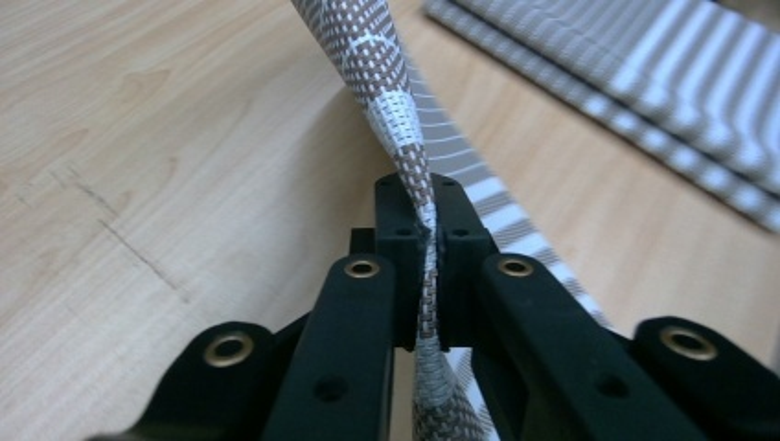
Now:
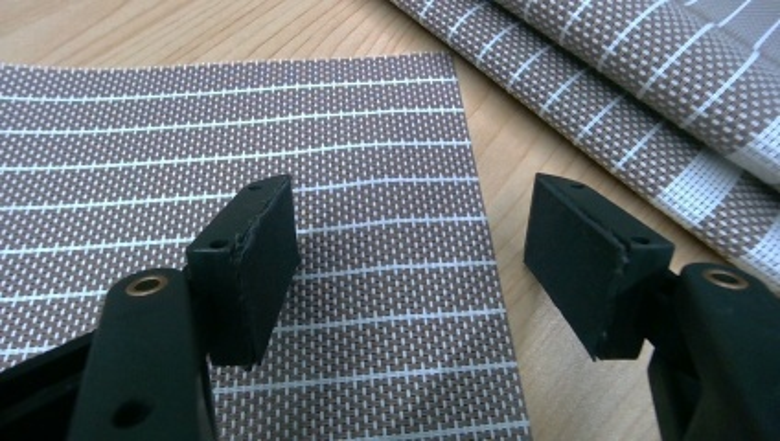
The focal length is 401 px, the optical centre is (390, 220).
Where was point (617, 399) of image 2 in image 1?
[578, 176]
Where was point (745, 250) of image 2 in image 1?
[613, 124]
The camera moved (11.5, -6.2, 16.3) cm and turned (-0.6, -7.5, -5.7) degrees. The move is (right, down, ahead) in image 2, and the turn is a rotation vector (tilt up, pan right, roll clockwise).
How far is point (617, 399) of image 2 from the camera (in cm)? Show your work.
In image 1: (578, 176)
Lens distortion: small
With the camera's turn undone = (578, 176) rotated by (0.6, 7.5, 5.7) degrees = (651, 191)
Shift in y = 191 − 399 = -208 px
Pixels from centre = 191 − 220 = -29 px
Depth = (focal length × move down − pixels from centre × move ahead) / shift = (401 × (-6.2) − (-29) × 16.3) / (-208) = (-2486.2 − (-472.7)) / (-208) = -2013.5 / (-208) = 9.7 cm
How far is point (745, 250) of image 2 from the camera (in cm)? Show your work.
In image 1: (613, 124)
Lens distortion: small
With the camera's turn undone = (613, 124) rotated by (0.6, 7.5, 5.7) degrees = (698, 138)
Shift in y = 138 − 250 = -112 px
Pixels from centre = 138 − 220 = -82 px
Depth = (focal length × move down − pixels from centre × move ahead) / shift = (401 × (-6.2) − (-82) × 16.3) / (-112) = (-2486.2 − (-1336.6)) / (-112) = -1149.6 / (-112) = 10.3 cm
